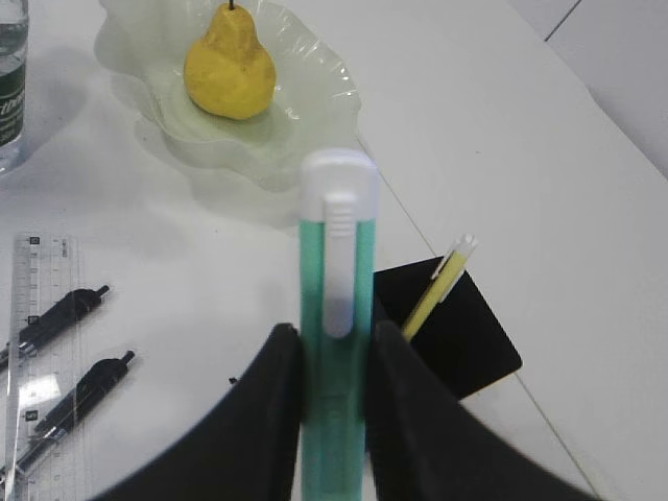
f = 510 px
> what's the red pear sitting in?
The pear is yellow; it's in a wavy pale green bowl.
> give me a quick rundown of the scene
A dark gripper is at the bottom of the view, with a teal marker-like object with a pale end between its fingers. Below it is a white surface with a clear ruler, two black pens and a black square item with a yellow pen on it. A wavy pale green bowl with a yellow pear and part of a clear bottle are near the top left.
> Which is nearer in depth, point <197, 328> or point <161, 160>? Tell me briefly.
Pretty sure it's point <197, 328>.
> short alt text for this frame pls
Wrist camera view of a robot gripper over a white table with stationery and fruit in a bowl.
> Is it point <401, 481> or point <619, 232> that's farther from the camera? Tell me briefly.
It would be point <619, 232>.
> Does the camera see point <222, 287> from a shorter distance than the point near <334, 314>?
No.
> What's the 3D distance the point near <334, 314> to point <174, 154>? A rough figure will do. Tell me briefly.
Around 328 mm, point to point.
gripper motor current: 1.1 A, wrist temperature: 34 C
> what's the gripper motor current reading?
1.1 A
